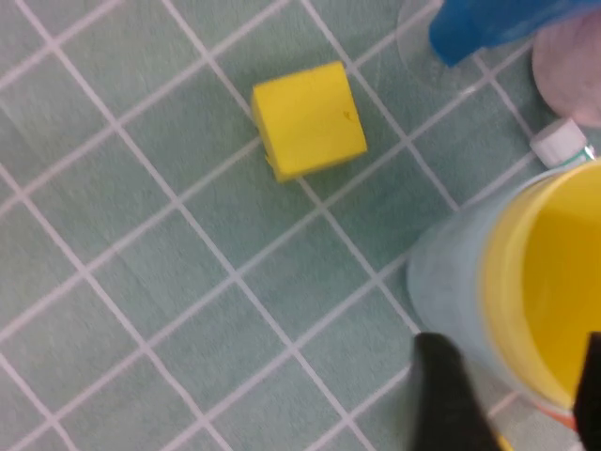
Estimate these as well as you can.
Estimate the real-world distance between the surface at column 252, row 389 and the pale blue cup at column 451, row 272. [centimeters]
About 11.2 cm.

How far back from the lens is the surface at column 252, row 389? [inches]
About 9.9 in.

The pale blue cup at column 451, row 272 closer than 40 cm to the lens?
Yes.

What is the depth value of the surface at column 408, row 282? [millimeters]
About 248 mm.

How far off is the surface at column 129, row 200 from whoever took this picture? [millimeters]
About 251 mm.

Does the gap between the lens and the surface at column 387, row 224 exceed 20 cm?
Yes.

